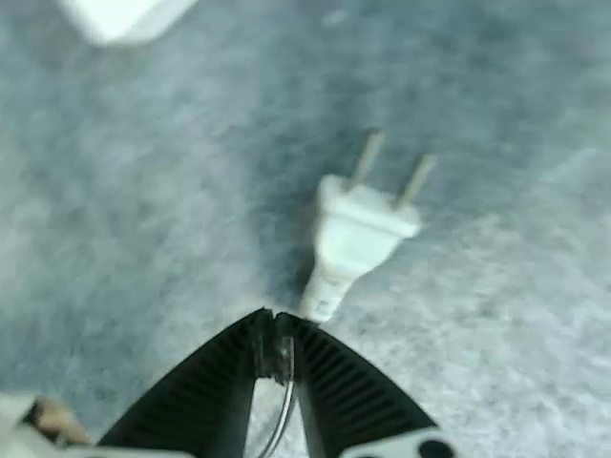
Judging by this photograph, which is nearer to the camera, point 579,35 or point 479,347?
point 579,35

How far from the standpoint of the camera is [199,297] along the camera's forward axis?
0.413 ft

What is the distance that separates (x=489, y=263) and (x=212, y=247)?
7.3cm

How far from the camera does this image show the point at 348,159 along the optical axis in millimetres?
102

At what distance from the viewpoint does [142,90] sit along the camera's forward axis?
0.100 meters

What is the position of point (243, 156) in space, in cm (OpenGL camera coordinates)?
(-1.7, 1.8, -10.5)

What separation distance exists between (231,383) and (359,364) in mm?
29

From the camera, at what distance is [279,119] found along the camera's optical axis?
0.327 ft

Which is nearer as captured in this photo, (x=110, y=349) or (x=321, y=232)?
(x=321, y=232)

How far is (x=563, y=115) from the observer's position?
9.3 cm

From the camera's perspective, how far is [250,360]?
10.6cm

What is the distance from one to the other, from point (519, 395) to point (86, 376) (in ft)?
0.458

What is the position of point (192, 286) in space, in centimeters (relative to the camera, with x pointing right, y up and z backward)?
(-3.6, -1.6, -12.4)

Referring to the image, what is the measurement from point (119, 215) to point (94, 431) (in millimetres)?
93

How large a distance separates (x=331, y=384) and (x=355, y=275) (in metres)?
0.030

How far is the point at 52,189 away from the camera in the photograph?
0.114 metres

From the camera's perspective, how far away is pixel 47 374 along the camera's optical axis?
14.6 centimetres

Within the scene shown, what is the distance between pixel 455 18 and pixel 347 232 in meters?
0.053

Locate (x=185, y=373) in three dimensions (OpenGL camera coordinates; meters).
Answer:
(-0.028, -0.031, -0.094)

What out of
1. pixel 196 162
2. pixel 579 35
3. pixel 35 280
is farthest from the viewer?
pixel 35 280

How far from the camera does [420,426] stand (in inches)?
3.19

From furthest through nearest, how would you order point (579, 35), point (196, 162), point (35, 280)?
1. point (35, 280)
2. point (196, 162)
3. point (579, 35)

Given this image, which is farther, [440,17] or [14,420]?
[14,420]
